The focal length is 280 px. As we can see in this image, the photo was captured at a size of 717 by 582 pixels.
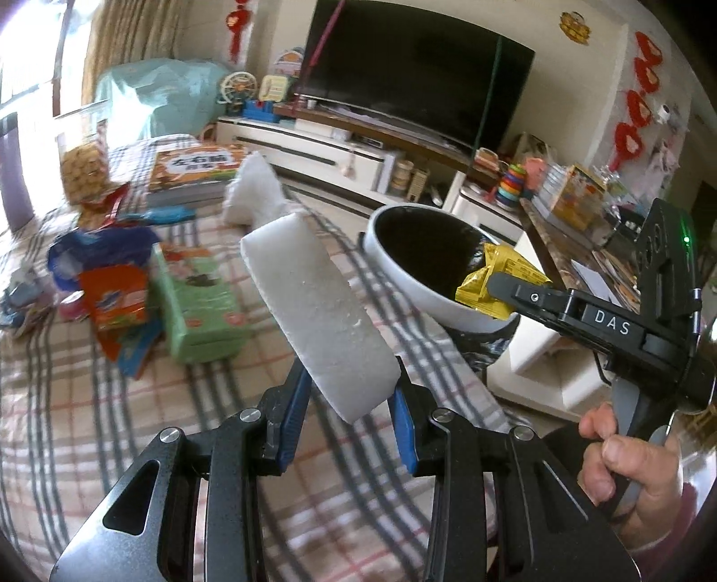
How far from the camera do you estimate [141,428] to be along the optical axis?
12.1 cm

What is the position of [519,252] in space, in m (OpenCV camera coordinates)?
(0.668, -0.164, 0.902)

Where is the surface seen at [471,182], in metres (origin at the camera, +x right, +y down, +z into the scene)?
(0.635, -0.564, 1.208)

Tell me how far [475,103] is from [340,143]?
29.08 inches

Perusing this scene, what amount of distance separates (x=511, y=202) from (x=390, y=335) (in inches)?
49.65

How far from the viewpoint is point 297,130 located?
1.329m

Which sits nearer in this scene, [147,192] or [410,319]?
[410,319]

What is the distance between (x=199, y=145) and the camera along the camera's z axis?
45.5 centimetres

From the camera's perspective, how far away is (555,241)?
0.630 m

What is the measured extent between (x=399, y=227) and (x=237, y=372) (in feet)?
0.906

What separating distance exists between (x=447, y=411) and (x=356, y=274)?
0.552ft

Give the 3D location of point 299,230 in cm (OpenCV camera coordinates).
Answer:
(-1.6, -2.3, 9.7)

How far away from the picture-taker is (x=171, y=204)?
26.9 centimetres

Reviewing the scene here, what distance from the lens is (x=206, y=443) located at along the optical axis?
2.63 inches

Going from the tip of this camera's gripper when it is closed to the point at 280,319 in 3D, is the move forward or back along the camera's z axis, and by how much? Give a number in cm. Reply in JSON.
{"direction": "back", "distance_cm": 4.1}

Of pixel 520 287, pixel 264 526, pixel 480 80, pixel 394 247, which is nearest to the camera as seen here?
pixel 264 526

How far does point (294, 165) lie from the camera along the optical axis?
1438 millimetres

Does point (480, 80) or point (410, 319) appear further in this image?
point (480, 80)

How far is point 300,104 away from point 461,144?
0.930m

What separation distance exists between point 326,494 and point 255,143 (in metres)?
1.753

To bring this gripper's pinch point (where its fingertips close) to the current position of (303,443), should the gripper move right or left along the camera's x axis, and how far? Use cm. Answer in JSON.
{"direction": "left", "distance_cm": 2.4}

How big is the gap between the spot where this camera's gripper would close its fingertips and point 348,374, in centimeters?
4.2

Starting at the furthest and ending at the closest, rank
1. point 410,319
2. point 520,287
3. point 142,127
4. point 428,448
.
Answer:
point 142,127 > point 410,319 > point 520,287 > point 428,448

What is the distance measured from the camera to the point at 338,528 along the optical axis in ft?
0.367

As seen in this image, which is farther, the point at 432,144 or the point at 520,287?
the point at 432,144

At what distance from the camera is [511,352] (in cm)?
73.2

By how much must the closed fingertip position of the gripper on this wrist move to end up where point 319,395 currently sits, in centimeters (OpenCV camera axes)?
(-1.6, 2.9, 3.6)
